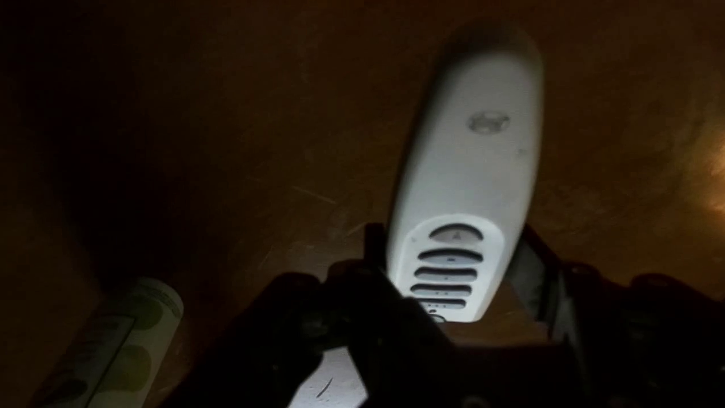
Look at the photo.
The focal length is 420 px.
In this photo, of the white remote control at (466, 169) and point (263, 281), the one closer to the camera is the white remote control at (466, 169).
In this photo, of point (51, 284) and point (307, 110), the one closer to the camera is point (307, 110).
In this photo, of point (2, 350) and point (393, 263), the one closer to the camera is point (393, 263).
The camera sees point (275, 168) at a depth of 26.8cm.
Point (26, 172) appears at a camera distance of 26.2cm.
